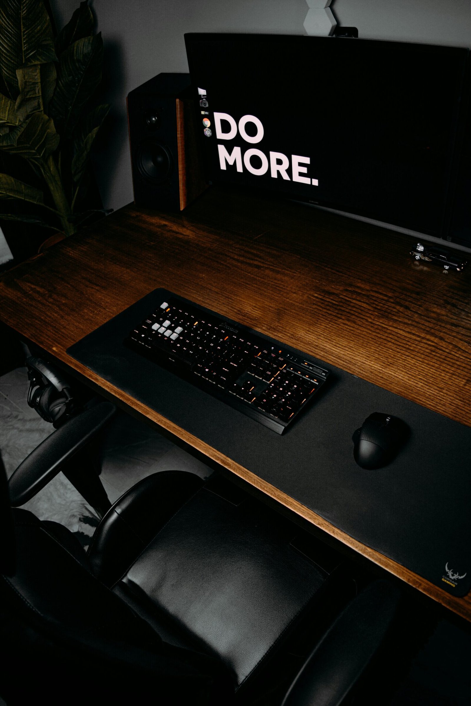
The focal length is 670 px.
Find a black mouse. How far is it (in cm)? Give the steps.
Pixel: (378, 440)
Endpoints: (358, 464), (397, 417)
Size in pixels = √((397 - 358)² + (464 - 417)²) = 61 px
True size ≈ 11.0 cm
Distance from the camera = focal length · true size / size in pixels = 670 · 11.0 / 61 = 120.8 cm
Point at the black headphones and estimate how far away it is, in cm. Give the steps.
Pixel: (49, 392)
Endpoints: (31, 356), (63, 422)
Size in pixels = √((63 - 31)² + (422 - 356)²) = 73 px
True size ≈ 18.2 cm
Distance from the camera = focal length · true size / size in pixels = 670 · 18.2 / 73 = 167.0 cm
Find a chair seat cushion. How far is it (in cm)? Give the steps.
Pixel: (224, 579)
Endpoints: (146, 548), (303, 610)
Size in pixels = √((303 - 146)² + (610 - 548)²) = 169 px
True size ≈ 33.4 cm
Distance from the camera = focal length · true size / size in pixels = 670 · 33.4 / 169 = 132.4 cm
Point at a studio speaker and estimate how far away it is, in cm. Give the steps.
Pixel: (164, 143)
Endpoints: (161, 73), (168, 209)
Size in pixels = √((168 - 161)² + (209 - 73)²) = 136 px
True size ≈ 36.2 cm
Distance from the camera = focal length · true size / size in pixels = 670 · 36.2 / 136 = 178.3 cm
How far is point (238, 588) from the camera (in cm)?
130.7
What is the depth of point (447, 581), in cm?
106.5
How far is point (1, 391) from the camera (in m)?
2.392
